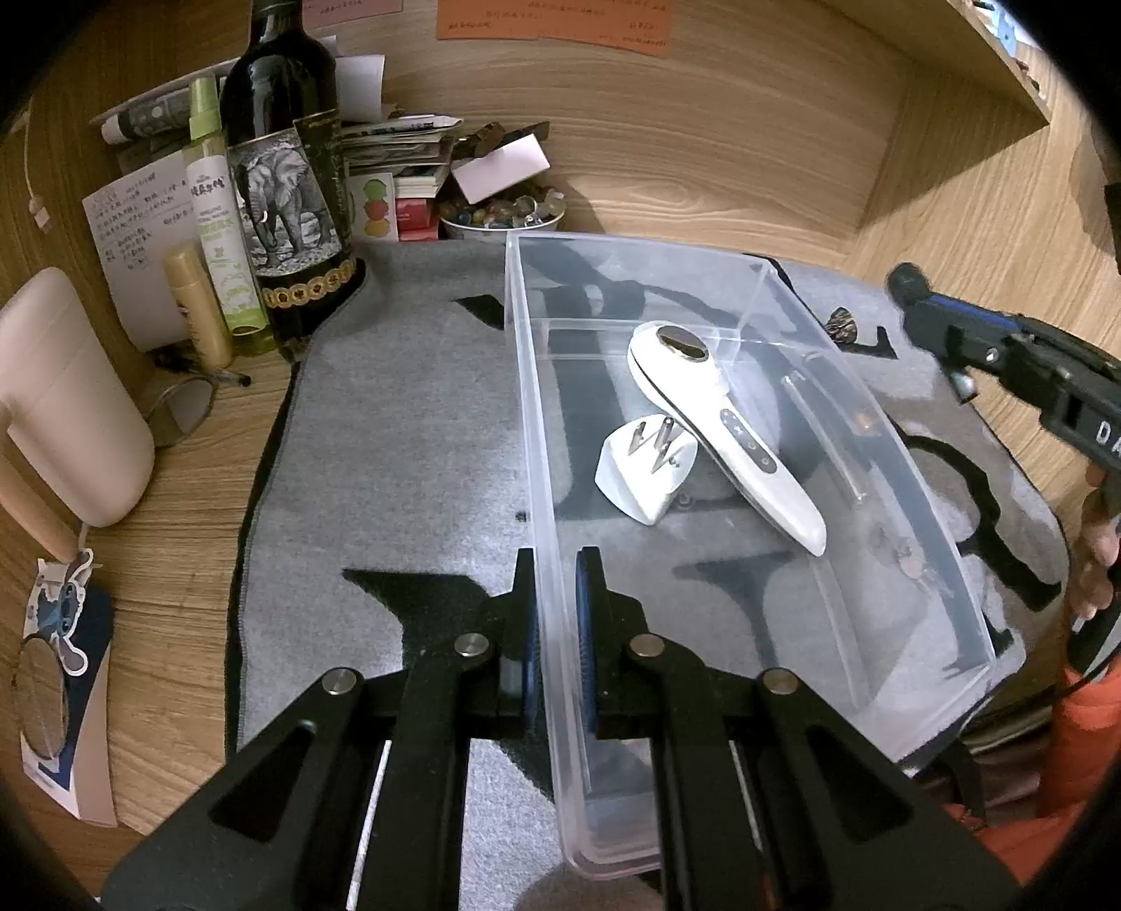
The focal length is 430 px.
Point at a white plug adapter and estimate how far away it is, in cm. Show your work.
Position in the image: (648, 467)
Edges: (616, 507), (671, 418)
Size in pixels = √((671 − 616)² + (507 − 418)²) = 105 px
True size ≈ 4.6 cm
Depth = focal length × true size / size in pixels = 430 × 4.6 / 105 = 18.8 cm
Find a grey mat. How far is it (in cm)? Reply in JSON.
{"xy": [392, 462], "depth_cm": 19.9}
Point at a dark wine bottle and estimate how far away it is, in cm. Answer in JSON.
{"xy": [291, 183], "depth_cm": 15.9}
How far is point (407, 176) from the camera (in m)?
0.245
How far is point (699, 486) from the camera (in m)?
0.209
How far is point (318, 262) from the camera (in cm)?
20.4
